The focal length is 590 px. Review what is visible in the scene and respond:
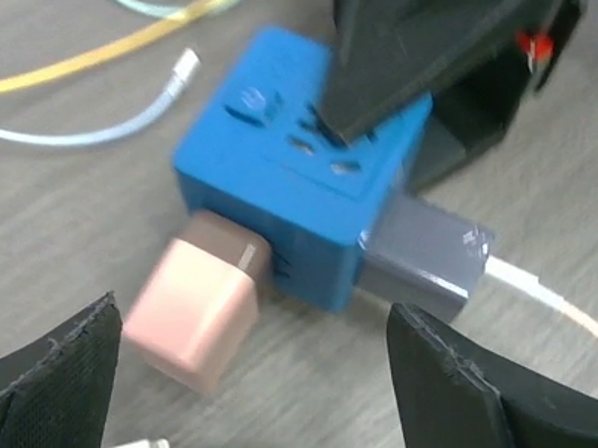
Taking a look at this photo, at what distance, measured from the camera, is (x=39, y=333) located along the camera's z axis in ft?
0.694

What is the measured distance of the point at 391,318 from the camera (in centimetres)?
15.0

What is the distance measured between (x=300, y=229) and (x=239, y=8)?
0.571 ft

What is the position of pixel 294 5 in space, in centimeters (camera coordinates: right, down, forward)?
(-0.3, -10.8, 29.5)

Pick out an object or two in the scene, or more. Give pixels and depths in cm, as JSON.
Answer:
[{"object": "blue socket cube", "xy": [294, 182], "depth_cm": 15.9}]

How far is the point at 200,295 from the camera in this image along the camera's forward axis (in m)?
0.160

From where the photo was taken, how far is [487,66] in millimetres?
224

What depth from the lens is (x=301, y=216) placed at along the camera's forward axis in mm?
155

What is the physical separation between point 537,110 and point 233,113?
17.6cm

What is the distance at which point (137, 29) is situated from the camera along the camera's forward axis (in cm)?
27.8

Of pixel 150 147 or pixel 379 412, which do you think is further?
pixel 150 147

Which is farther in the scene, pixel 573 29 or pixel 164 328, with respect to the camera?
pixel 573 29

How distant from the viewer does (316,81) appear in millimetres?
173

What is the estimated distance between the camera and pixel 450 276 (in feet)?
0.555

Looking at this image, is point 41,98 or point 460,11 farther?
point 41,98

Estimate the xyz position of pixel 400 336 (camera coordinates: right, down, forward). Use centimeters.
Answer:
(2.4, 2.7, 14.0)

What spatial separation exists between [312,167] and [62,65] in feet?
0.506

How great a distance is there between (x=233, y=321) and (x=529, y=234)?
147 millimetres
